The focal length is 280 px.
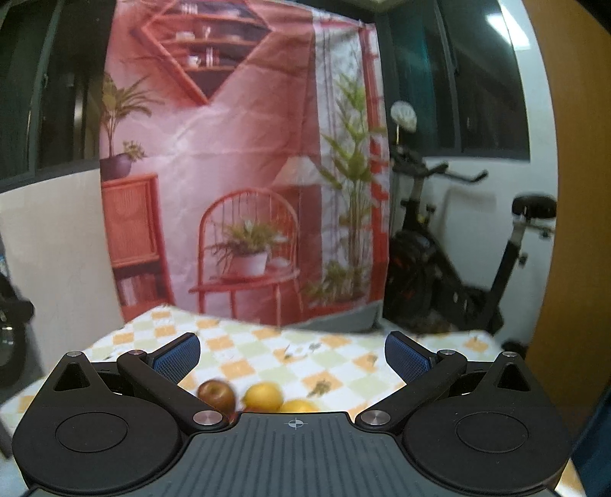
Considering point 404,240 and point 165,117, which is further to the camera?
point 404,240

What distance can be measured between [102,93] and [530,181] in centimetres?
178.2

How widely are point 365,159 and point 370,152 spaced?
0.053 m

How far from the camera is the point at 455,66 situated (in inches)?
46.22

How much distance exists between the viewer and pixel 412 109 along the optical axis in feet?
5.062

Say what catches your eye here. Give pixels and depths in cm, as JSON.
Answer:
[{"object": "red apple", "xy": [216, 394], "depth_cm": 36.1}]

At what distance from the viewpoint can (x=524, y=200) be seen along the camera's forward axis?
0.710m

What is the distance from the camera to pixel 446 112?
54.75 inches

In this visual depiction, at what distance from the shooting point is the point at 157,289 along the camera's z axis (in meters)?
0.951

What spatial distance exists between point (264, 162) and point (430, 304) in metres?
1.043

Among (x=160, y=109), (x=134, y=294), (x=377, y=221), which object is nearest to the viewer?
(x=160, y=109)

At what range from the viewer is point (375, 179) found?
49.90 inches

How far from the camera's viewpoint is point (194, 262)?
1001mm

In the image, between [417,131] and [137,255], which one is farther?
[417,131]

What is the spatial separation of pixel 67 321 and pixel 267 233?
106.8 cm

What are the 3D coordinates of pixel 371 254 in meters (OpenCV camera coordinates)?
(0.386, -0.059, 1.355)

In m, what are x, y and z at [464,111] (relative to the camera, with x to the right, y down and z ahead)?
(0.998, -0.901, 1.248)

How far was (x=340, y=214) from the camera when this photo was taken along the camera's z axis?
48.43 inches
